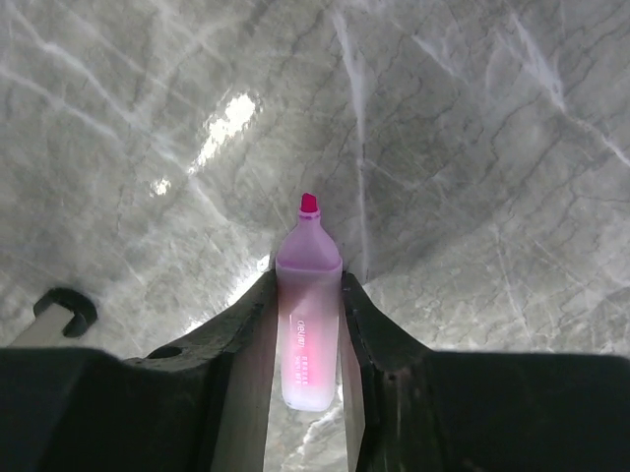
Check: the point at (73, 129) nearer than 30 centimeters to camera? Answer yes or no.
yes
